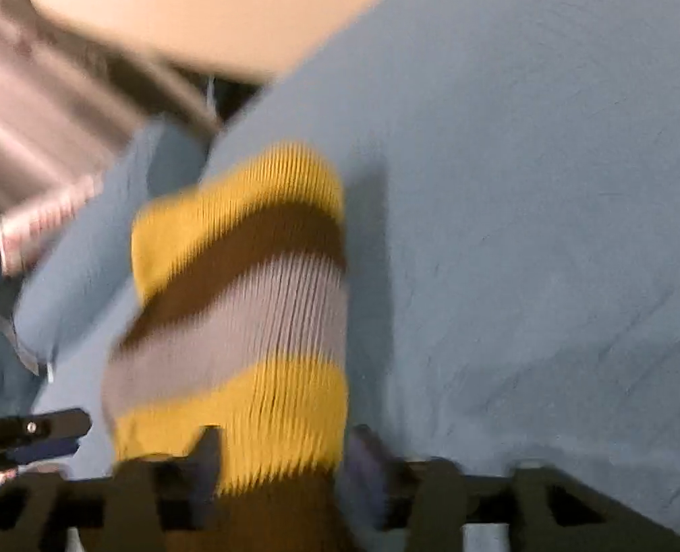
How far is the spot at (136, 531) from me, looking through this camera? Approximately 6.4 cm.
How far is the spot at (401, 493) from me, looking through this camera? Approximately 9.0 cm.
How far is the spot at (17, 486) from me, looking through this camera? Approximately 7.3 cm.
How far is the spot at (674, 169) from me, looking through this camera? Approximately 16.7 cm.
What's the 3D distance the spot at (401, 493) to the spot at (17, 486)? 7.4 cm
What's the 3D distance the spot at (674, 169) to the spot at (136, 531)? Around 21.3 cm.
